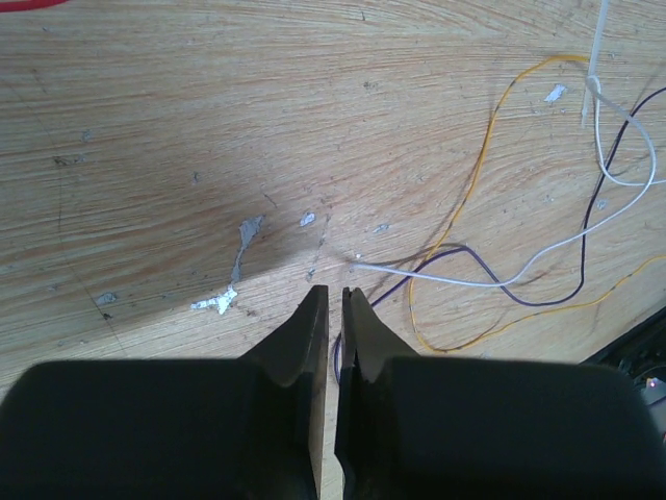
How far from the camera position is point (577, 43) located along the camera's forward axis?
0.213 m

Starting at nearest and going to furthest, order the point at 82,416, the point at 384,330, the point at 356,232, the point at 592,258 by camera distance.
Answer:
the point at 82,416 < the point at 384,330 < the point at 356,232 < the point at 592,258

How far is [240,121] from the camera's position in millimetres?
134

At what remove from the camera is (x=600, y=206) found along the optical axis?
292 millimetres

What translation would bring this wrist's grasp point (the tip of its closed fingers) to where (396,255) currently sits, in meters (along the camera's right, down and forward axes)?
(0.037, -0.016, 0.046)

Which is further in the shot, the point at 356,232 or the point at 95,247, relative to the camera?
the point at 356,232

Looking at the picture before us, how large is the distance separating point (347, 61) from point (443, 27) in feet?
0.160

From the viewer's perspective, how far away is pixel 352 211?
172mm

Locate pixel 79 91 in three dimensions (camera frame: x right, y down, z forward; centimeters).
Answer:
(-6.8, -4.3, 10.8)

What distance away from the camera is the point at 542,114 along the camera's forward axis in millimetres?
218

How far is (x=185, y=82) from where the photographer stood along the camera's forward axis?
12.1cm

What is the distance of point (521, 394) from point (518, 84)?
206 mm

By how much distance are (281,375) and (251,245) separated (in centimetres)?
8.9

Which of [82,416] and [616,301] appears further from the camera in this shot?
[616,301]

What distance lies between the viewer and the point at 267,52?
0.428 feet

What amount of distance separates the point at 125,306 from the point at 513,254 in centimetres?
21.6

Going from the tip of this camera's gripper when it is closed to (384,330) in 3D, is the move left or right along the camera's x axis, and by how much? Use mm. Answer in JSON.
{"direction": "right", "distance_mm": 19}

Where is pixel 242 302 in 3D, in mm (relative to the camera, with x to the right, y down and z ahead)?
(-35, 20, 159)

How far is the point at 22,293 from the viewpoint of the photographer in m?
0.117

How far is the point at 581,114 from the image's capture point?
23.8cm

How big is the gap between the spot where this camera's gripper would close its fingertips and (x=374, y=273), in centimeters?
5.0

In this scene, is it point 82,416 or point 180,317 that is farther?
point 180,317

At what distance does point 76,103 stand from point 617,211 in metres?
0.351

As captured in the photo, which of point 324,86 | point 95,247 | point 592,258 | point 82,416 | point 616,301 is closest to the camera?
point 82,416

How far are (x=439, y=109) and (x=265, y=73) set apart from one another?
82mm

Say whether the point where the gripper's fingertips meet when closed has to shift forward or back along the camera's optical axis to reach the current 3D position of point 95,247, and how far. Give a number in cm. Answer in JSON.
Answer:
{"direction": "back", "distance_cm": 2.6}

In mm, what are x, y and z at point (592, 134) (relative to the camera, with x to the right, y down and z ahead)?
(162, -73, 252)
